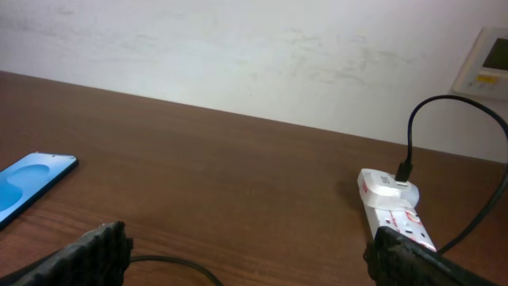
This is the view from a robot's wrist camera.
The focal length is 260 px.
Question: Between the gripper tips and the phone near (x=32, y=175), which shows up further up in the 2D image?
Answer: the phone near (x=32, y=175)

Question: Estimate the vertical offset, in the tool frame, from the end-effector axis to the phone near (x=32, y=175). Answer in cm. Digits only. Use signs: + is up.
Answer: -11

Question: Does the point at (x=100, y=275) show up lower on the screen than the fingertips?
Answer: yes

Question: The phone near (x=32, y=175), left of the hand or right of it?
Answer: left

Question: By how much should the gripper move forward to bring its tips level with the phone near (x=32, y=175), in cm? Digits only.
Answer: 22

